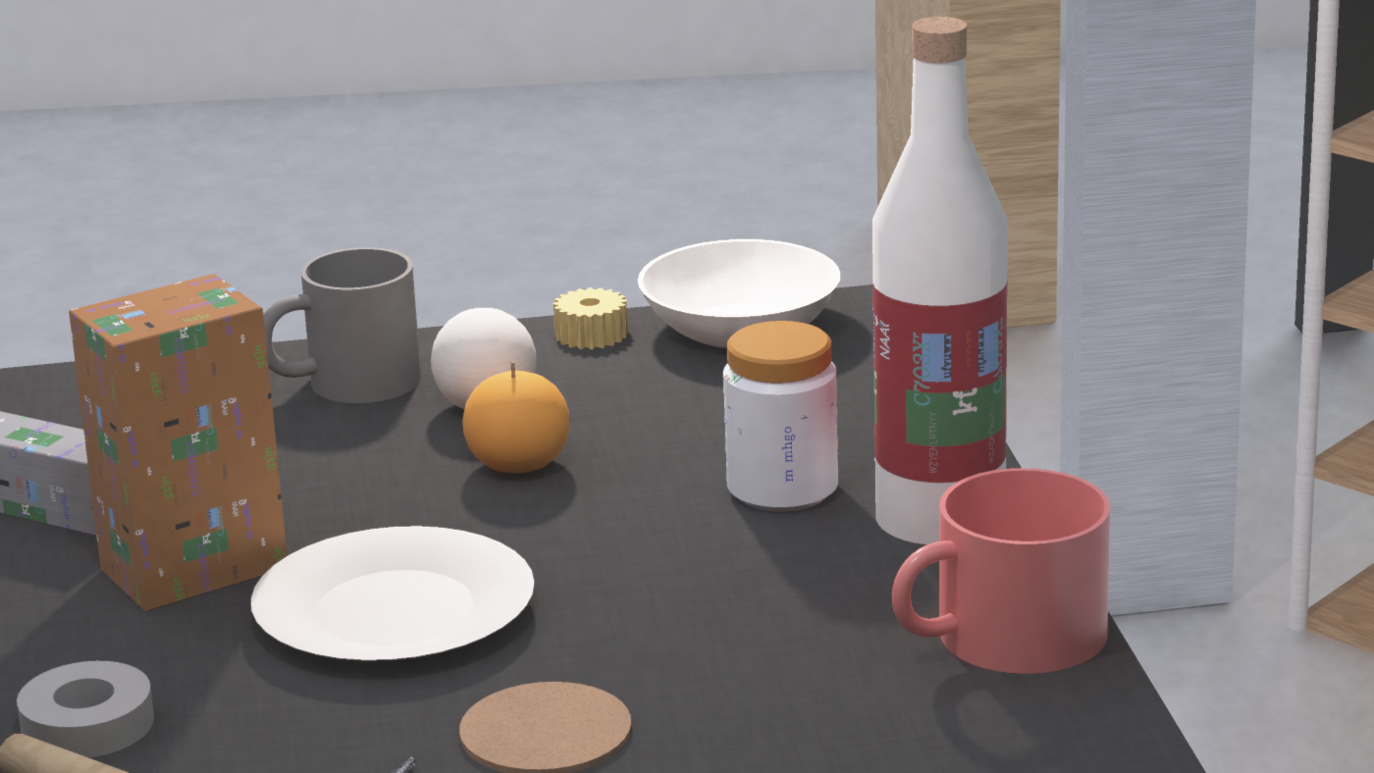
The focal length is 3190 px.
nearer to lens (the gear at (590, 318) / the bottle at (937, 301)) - the bottle
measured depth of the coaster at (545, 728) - 1.66 m
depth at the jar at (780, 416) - 1.85 m
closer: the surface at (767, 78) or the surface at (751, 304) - the surface at (751, 304)
